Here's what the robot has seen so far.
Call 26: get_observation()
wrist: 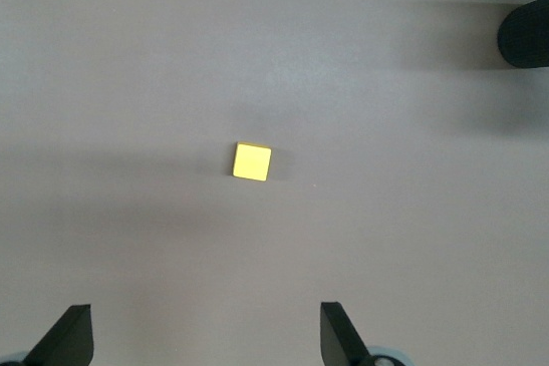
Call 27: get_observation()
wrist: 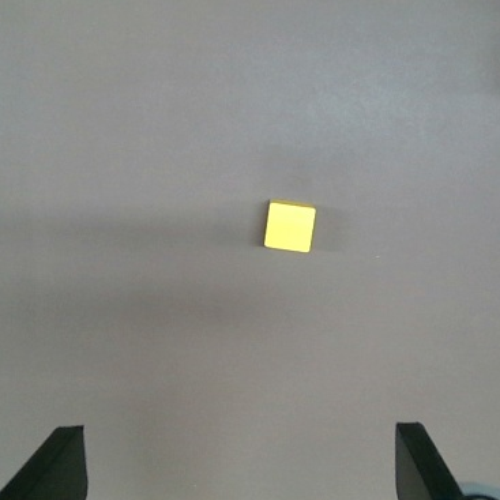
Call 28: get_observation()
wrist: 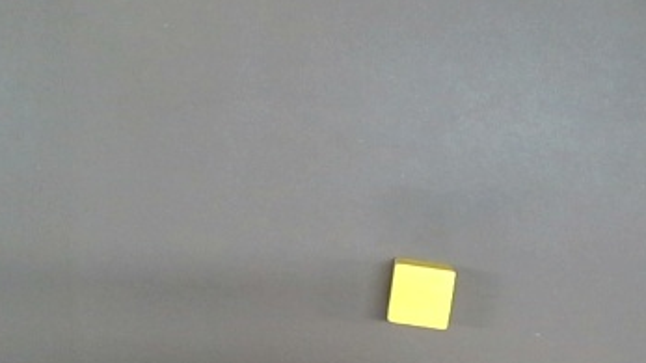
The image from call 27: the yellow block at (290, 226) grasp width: 55mm.
